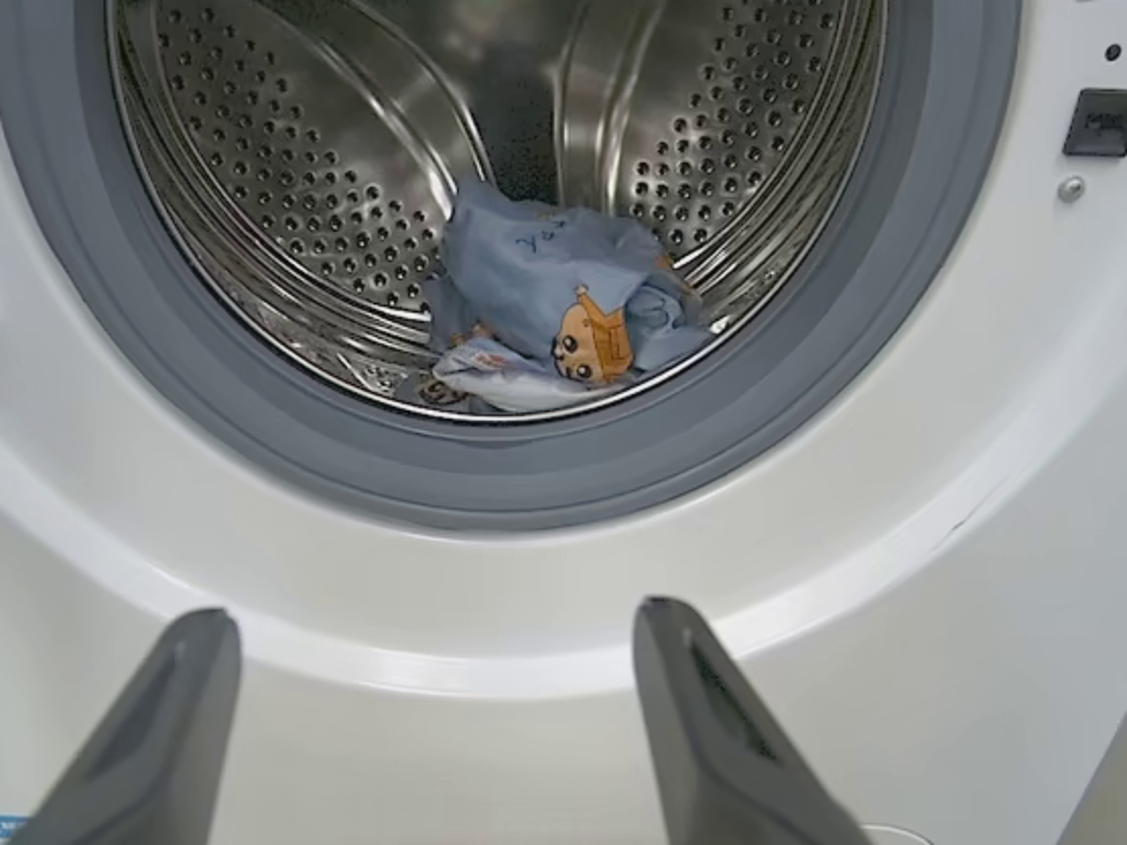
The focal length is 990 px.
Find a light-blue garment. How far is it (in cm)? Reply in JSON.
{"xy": [535, 252], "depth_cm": 46.5}
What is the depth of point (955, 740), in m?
0.438
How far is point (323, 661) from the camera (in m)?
0.418
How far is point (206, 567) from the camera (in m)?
0.404
